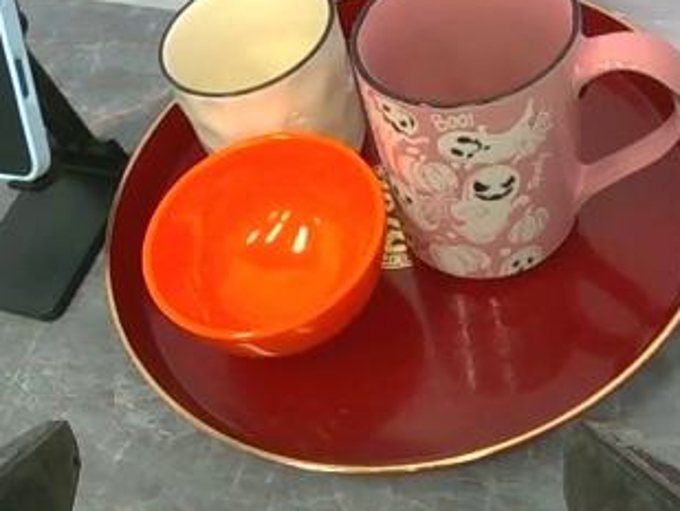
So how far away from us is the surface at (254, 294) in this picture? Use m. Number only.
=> 0.395
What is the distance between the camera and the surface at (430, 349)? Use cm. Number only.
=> 38.9
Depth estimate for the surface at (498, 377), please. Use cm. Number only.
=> 37.3
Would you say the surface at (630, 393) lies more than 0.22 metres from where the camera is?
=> yes
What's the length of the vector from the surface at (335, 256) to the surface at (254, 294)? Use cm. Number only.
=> 4.1
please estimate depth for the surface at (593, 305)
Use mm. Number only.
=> 383
